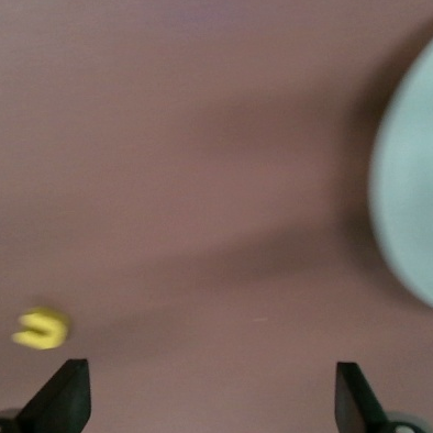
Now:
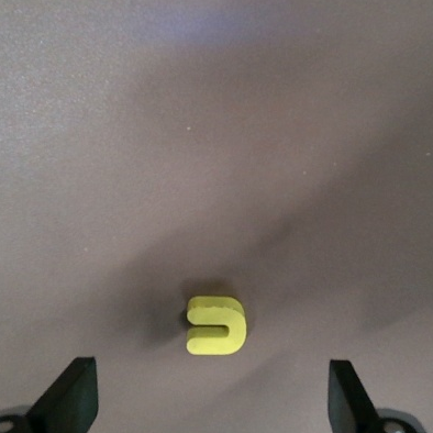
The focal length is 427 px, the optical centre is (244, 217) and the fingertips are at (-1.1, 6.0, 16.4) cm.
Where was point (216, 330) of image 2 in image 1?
[44, 331]
